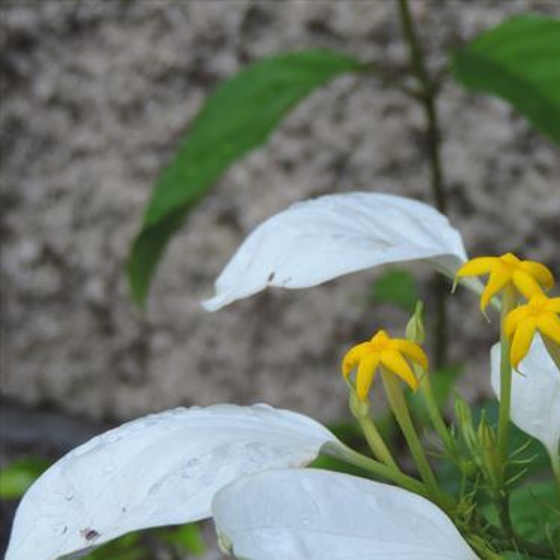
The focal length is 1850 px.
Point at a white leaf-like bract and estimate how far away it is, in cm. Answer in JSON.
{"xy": [338, 242], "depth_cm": 22.4}
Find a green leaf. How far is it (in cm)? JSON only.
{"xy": [223, 145], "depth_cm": 29.0}
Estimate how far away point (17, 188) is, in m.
0.376
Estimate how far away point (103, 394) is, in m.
0.394
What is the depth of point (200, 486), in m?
0.196
